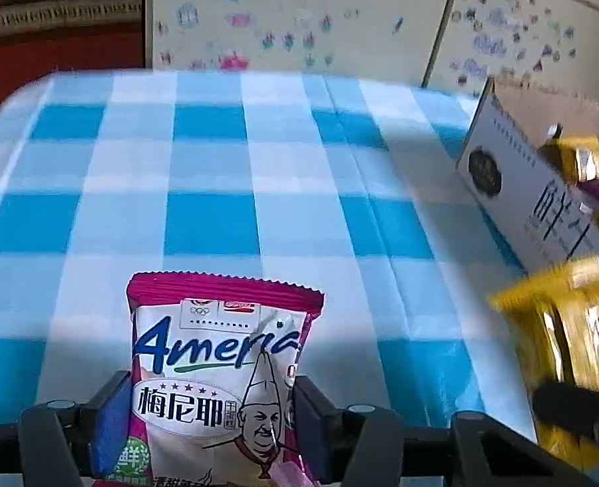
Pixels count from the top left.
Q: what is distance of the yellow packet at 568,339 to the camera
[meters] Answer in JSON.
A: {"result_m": 0.168}
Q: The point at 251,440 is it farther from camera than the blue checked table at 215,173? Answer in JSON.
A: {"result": false}
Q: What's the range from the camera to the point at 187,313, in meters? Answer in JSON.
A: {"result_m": 0.133}
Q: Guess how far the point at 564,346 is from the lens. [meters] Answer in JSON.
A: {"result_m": 0.168}
